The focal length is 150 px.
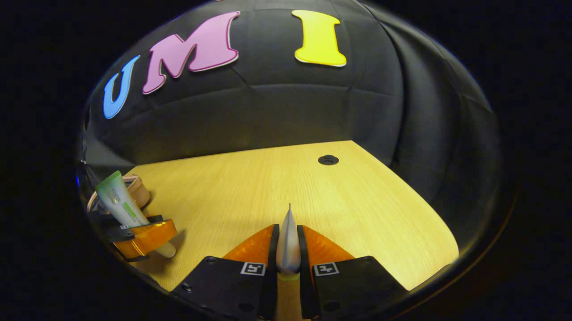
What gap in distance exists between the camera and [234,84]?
12.74 inches

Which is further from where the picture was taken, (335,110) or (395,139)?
(395,139)

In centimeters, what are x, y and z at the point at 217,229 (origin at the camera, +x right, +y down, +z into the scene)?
(-10.9, 11.7, 18.7)

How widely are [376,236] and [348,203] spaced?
8.5 centimetres

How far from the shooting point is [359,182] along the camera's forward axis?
0.265 meters

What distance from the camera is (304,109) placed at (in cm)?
40.2

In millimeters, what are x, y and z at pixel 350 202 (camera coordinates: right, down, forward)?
(107, 73, 218)

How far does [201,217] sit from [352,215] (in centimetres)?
25.9

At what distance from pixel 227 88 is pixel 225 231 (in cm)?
39.6

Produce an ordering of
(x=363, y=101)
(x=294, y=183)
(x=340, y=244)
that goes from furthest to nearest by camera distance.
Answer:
1. (x=363, y=101)
2. (x=294, y=183)
3. (x=340, y=244)

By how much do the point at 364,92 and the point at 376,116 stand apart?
0.366 ft

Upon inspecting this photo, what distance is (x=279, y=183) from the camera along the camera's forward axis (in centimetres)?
29.5

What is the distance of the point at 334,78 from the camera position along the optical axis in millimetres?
345

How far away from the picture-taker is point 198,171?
0.375 m

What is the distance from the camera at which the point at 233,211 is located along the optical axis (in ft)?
0.738

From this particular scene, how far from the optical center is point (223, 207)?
0.772 ft

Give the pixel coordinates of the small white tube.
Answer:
(288, 240)

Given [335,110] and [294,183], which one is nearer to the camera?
[294,183]
